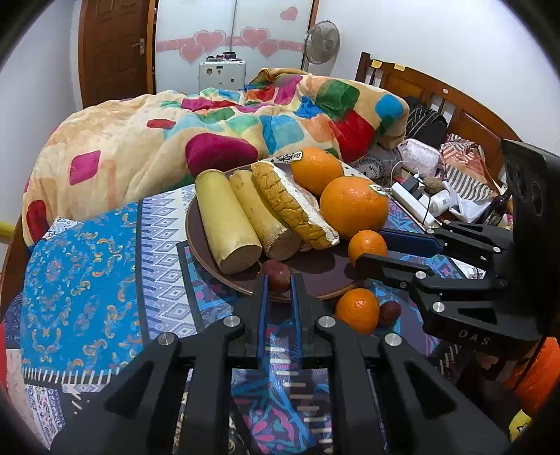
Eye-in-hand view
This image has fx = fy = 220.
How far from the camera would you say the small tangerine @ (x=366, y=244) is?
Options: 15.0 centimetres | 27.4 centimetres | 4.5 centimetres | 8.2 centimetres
15.0 centimetres
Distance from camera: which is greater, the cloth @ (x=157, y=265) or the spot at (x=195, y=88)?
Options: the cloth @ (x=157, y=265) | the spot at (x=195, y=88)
the spot at (x=195, y=88)
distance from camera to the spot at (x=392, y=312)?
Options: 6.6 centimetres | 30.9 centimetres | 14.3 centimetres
14.3 centimetres
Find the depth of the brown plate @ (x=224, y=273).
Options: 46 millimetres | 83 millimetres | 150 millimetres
150 millimetres
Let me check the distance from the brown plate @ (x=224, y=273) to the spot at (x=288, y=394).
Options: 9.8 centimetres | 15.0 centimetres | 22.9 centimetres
9.8 centimetres
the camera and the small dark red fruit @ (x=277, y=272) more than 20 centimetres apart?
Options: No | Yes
No
